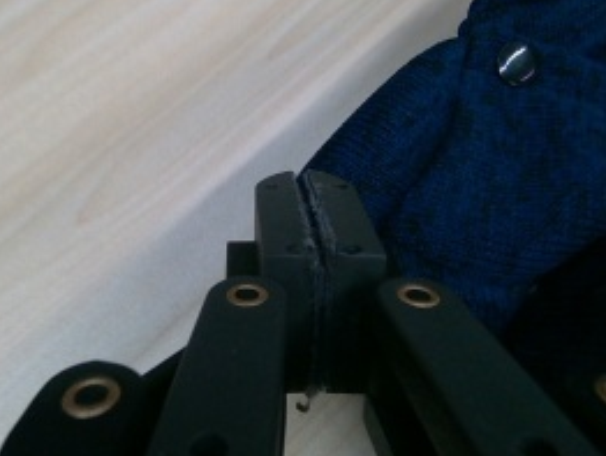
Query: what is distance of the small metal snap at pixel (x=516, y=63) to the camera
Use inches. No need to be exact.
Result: 5 in
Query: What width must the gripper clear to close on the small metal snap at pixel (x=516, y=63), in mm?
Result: 10 mm
